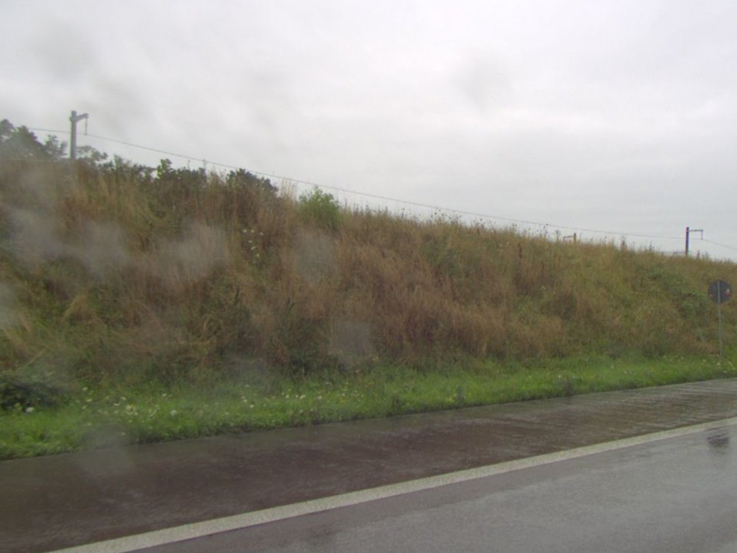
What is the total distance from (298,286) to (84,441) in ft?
26.4

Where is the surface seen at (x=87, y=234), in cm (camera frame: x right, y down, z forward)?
(-563, -81, 1486)

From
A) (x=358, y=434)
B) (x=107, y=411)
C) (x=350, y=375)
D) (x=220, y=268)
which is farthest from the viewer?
(x=220, y=268)

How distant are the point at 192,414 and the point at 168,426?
19.6 inches

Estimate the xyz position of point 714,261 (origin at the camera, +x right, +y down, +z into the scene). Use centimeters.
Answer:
(1694, -67, 3710)

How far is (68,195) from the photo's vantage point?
47.7ft

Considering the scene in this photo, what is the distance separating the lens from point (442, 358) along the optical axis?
17142 mm

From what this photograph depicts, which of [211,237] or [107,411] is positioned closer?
[107,411]

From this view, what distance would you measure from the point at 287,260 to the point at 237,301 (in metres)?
3.30

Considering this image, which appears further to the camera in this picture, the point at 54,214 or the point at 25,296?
the point at 54,214

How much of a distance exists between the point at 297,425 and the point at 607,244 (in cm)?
2430

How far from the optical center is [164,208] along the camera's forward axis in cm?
1797

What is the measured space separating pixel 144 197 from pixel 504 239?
12898 millimetres

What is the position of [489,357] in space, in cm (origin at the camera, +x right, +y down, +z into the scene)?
(294, 190, 1813)

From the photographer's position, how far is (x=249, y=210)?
789 inches

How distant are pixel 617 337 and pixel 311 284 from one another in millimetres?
11256

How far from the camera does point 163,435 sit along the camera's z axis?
8955mm

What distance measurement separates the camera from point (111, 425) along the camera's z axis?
869 cm

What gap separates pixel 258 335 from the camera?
14.2 meters

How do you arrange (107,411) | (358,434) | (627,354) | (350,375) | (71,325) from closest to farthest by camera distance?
1. (358,434)
2. (107,411)
3. (71,325)
4. (350,375)
5. (627,354)

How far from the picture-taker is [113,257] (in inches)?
586

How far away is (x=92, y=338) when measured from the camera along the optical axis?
40.1 feet

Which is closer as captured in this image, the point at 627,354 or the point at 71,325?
the point at 71,325
